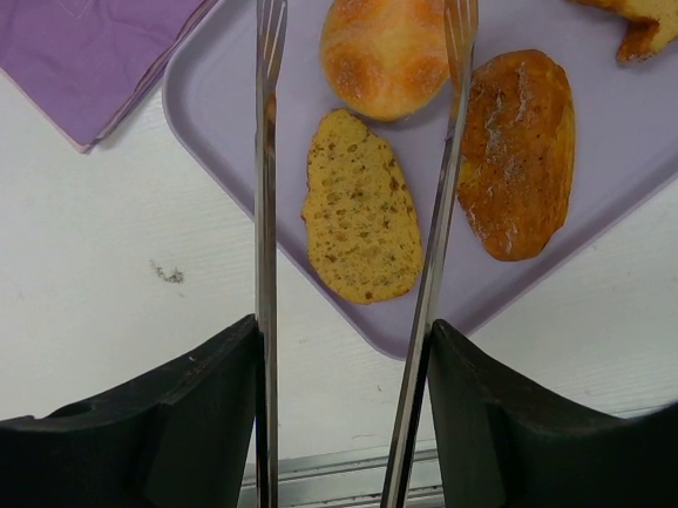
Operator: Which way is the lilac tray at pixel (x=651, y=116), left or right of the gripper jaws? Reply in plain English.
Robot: Confirmed: right.
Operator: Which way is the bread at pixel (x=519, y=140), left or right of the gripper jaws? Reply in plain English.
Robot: Confirmed: right.
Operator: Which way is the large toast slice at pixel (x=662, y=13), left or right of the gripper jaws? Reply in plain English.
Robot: Confirmed: right.
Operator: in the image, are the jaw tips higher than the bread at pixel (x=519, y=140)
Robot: No.
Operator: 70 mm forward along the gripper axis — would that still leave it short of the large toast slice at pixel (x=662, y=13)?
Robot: yes
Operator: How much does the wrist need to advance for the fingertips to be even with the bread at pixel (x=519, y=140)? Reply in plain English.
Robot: Around 101 mm to go.
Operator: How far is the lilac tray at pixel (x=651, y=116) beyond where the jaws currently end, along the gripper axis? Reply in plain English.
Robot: Around 129 mm forward.
